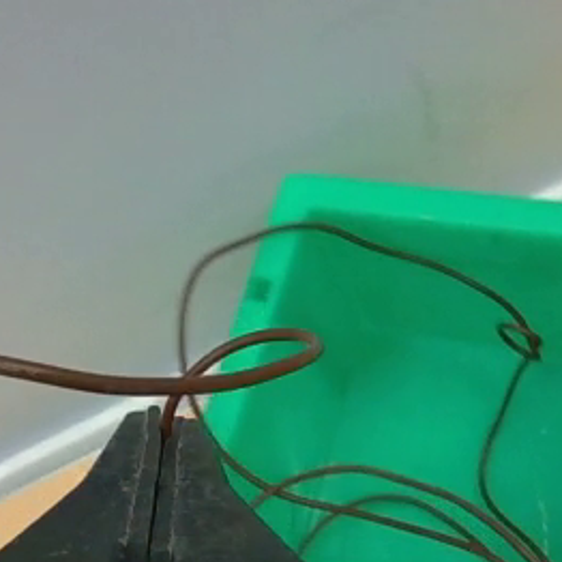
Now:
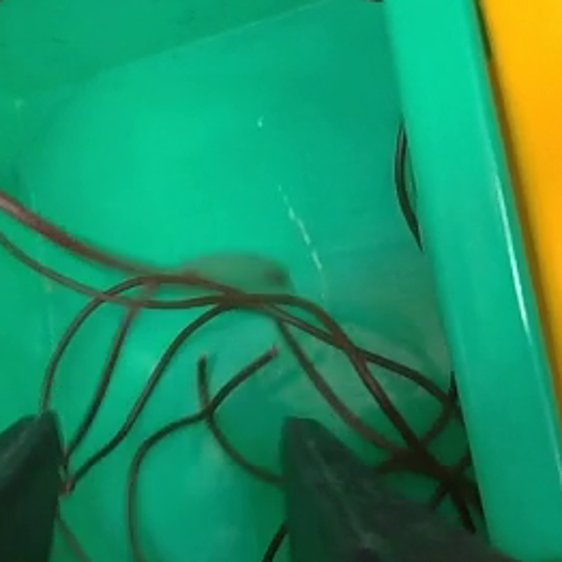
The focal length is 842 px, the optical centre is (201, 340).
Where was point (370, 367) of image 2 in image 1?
out of view
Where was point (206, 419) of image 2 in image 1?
out of view
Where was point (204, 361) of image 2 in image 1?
out of view
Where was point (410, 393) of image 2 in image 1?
out of view
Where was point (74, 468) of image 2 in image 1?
out of view
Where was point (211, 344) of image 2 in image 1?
out of view
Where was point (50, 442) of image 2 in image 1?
on the gripper
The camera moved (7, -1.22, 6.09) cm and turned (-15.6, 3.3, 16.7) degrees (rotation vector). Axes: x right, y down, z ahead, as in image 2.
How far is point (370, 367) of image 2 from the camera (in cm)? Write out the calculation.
Same point in image 1: out of view, so can't triangulate
Estimated depth ≈ 17.2 cm
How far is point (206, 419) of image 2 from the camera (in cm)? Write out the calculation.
Same point in image 1: out of view, so can't triangulate
Estimated depth ≈ 18.4 cm
